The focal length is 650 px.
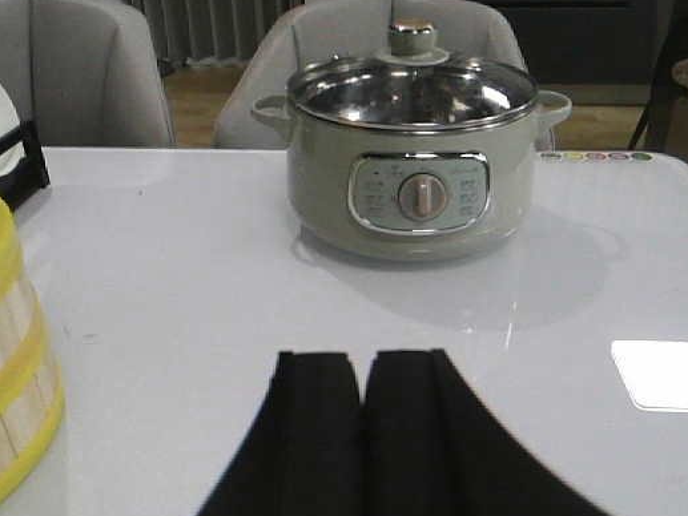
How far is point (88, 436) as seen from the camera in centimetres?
43.6

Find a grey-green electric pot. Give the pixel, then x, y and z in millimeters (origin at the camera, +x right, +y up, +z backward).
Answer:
(419, 164), at (61, 76, -524)

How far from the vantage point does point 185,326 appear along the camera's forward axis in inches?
20.95

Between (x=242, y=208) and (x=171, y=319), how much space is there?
0.199 meters

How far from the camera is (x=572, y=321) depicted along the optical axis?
0.530m

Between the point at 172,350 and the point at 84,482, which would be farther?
the point at 172,350

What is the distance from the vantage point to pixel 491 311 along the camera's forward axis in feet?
1.778

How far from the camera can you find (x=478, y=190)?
546 millimetres

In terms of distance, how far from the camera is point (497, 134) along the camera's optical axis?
53.8cm

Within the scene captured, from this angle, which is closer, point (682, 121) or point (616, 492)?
point (616, 492)

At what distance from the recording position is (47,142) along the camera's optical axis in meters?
0.989

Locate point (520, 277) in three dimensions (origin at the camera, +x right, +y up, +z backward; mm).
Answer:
(159, -17, -587)

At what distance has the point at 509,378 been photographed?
1.544 feet

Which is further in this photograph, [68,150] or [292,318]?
[68,150]

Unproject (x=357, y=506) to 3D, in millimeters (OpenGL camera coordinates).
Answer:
(2, -30, -81)

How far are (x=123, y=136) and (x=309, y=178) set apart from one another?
45.0cm

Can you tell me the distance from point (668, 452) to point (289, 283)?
12.47 inches

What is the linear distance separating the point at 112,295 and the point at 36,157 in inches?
10.37
